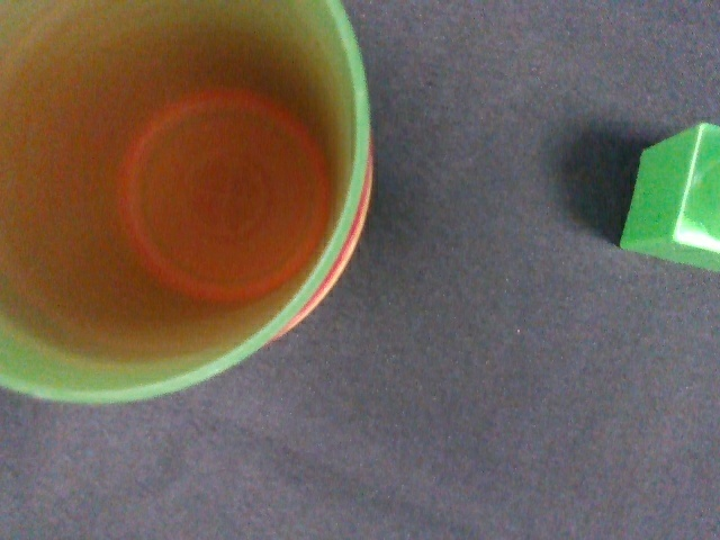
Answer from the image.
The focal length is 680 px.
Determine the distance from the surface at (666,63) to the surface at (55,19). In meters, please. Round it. roughly 0.17 meters
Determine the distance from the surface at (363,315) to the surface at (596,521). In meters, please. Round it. roughly 0.09 meters
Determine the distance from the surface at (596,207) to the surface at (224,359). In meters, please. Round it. roughly 0.15 meters
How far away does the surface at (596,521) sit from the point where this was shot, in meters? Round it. Close to 0.21 meters.
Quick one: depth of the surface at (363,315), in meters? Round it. Its depth is about 0.21 meters.
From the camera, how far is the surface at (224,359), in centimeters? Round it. Roughly 10 centimeters.
